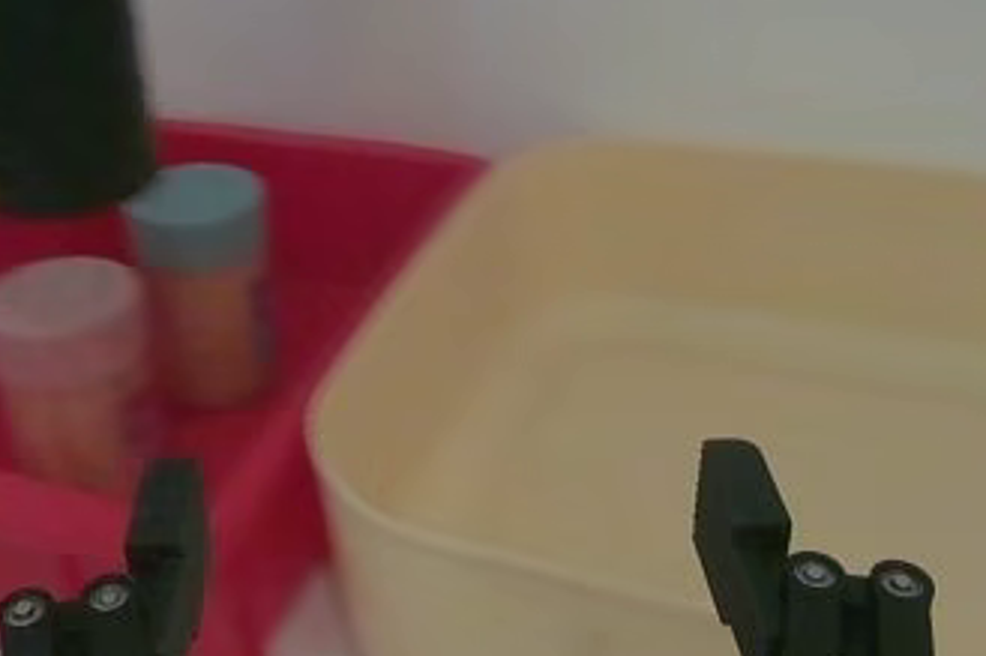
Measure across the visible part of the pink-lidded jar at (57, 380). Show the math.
Actual span ~ 4.7 cm
Endpoints: (0, 389), (148, 366)
Span in pixels = sqrt((148 - 0)**2 + (389 - 366)**2) = 150 px
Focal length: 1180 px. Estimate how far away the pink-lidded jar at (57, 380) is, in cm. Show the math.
Distance from the camera = focal length * actual span / span in pixels = 1180 * 4.7 / 150 = 37.0 cm
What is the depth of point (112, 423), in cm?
38.6
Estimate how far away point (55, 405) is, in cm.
37.4
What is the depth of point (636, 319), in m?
0.49
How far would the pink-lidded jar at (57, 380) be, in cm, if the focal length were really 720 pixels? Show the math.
Distance from the camera = focal length * actual span / span in pixels = 720 * 4.7 / 150 = 22.6 cm
